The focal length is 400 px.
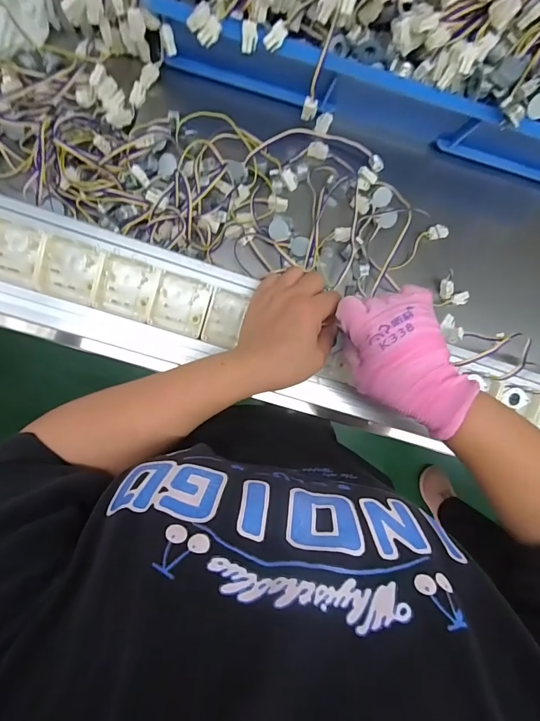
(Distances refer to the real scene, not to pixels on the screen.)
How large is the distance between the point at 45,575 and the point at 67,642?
0.04 metres

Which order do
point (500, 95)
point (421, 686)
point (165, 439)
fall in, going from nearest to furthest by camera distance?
point (421, 686) < point (165, 439) < point (500, 95)

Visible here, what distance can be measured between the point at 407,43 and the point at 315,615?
0.53 metres

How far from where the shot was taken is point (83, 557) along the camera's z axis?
7.71 inches

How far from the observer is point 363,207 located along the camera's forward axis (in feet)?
1.78

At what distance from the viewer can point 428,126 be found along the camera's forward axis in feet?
1.86

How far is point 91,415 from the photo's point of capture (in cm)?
29.9

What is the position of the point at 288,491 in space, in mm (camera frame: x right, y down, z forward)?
(12, 87, 258)

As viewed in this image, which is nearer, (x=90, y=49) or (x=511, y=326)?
(x=90, y=49)

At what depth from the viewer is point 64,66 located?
487 millimetres

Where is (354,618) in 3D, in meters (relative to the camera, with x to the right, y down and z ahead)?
(0.044, 0.136, 0.201)

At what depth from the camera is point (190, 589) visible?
7.28 inches

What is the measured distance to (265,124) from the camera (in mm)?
527

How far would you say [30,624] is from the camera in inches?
6.13

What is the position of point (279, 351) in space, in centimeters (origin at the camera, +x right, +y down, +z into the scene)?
(0.7, -0.5, 32.7)

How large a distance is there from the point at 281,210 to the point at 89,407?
13.95 inches

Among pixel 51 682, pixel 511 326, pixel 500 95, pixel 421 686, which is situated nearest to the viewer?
pixel 51 682

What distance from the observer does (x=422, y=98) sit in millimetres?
494

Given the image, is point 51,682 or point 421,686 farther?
point 421,686

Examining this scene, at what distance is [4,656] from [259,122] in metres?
0.57

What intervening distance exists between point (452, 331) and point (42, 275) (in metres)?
0.43

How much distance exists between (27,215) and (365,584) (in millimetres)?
400
